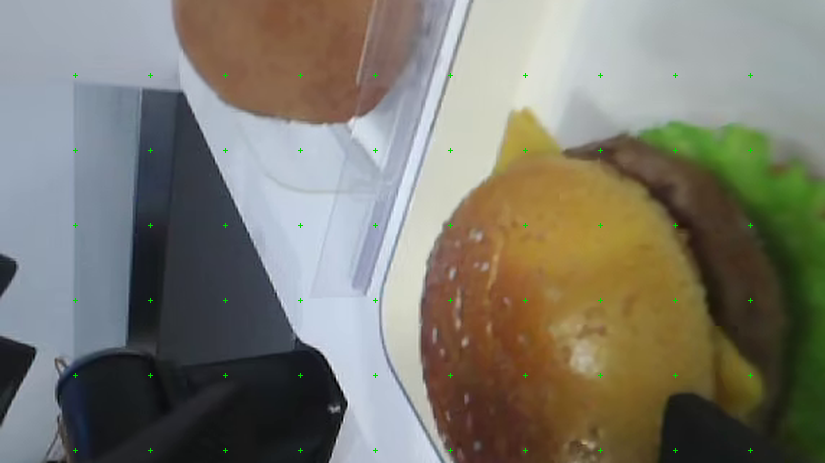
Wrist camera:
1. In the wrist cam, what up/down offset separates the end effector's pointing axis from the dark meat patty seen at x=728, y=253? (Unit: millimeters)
22 mm up.
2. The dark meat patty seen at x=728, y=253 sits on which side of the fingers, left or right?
Right.
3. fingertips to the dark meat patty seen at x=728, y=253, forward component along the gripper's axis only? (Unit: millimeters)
27 mm.
